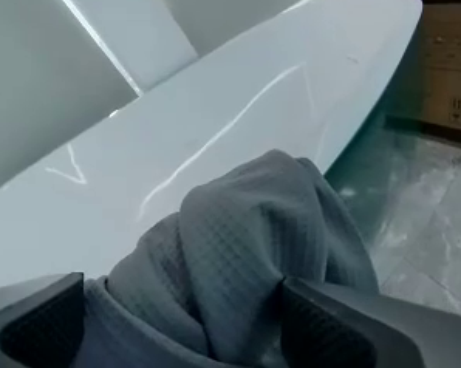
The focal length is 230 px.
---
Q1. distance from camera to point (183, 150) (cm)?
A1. 69.9 cm

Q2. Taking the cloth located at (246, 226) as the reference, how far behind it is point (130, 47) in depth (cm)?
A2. 48.9 cm

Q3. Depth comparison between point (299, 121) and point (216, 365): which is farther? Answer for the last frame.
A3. point (299, 121)

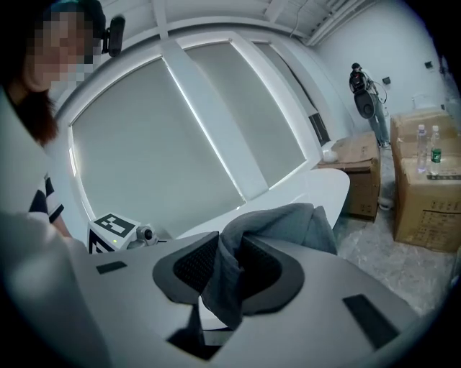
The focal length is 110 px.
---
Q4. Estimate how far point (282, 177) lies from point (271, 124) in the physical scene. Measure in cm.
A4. 60.5 cm

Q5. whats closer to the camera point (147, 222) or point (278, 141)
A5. point (147, 222)

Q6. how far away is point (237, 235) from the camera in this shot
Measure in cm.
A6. 9.9 cm

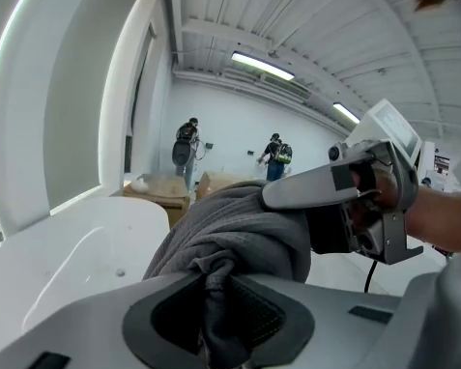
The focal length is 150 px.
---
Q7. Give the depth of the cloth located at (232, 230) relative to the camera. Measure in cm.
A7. 11.6 cm

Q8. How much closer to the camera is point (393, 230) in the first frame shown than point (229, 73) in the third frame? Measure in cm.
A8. 221.5 cm

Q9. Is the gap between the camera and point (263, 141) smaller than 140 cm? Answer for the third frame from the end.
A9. yes

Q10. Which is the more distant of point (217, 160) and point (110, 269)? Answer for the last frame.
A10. point (217, 160)

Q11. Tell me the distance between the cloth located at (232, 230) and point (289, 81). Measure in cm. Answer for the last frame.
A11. 370.3 cm

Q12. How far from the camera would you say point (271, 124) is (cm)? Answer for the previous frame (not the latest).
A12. 109.9 cm

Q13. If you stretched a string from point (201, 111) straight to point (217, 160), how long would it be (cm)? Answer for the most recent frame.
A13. 118.2 cm

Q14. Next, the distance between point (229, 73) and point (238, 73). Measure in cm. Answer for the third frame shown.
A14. 19.1 cm

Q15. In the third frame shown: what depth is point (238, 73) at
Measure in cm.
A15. 281.0 cm

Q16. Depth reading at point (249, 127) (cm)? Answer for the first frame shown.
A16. 74.8 cm

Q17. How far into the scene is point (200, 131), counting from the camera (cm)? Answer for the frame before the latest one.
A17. 94.7 cm

